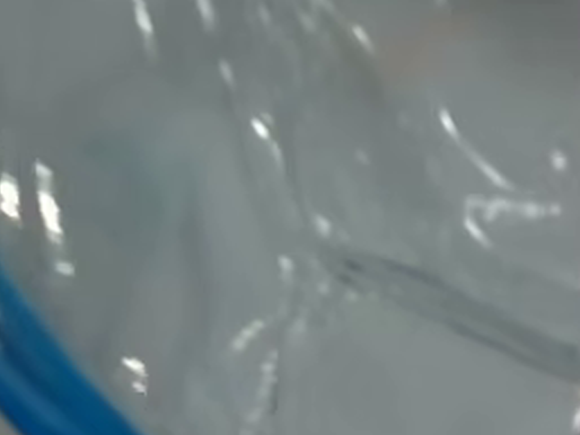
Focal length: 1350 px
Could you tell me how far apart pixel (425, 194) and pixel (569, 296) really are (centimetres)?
Approx. 2.8 centimetres
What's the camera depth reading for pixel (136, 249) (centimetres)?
Approx. 27.1 centimetres
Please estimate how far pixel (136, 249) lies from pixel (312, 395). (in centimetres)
Approx. 6.0 centimetres
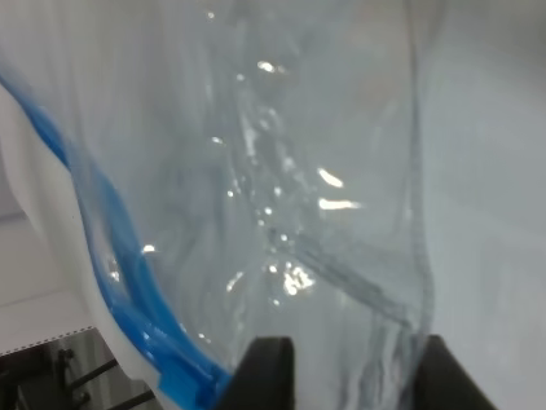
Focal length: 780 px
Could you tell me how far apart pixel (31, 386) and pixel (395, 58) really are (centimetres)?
Approx. 54.9 centimetres
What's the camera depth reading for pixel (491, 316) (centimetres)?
Approx. 17.5 centimetres
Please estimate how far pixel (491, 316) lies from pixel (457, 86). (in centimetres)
Approx. 5.3 centimetres
